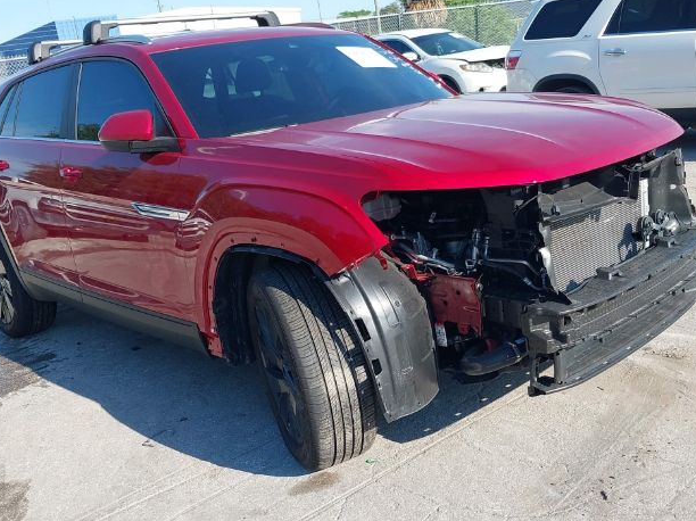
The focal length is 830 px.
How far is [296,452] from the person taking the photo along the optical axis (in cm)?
351

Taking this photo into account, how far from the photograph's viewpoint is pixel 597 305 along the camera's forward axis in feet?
10.1

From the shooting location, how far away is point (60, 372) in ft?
16.9

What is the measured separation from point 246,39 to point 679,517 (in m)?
3.09

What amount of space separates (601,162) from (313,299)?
1.21 metres

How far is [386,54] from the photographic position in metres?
4.96

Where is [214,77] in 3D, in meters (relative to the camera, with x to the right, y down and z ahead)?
(-0.66, -0.90, 4.09)

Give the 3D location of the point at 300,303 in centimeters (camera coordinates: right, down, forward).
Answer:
(-18, 17, 324)

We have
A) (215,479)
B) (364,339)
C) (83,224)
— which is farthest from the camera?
(83,224)

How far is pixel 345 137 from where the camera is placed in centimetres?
346

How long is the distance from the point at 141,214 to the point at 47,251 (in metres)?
1.32

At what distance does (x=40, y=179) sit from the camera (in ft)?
15.8

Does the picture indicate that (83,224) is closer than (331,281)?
No

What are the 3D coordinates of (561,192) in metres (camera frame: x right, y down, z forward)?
(0.83, -0.26, 3.22)

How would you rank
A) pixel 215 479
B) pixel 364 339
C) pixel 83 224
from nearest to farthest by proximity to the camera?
pixel 364 339, pixel 215 479, pixel 83 224

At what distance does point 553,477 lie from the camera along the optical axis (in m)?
3.20

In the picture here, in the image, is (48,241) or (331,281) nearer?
(331,281)

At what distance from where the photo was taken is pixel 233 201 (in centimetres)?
340

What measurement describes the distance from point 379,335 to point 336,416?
453 millimetres

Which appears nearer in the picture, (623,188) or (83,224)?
(623,188)

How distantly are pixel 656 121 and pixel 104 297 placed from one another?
2938 mm

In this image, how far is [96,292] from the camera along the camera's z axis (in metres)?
4.58

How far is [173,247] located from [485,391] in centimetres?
160
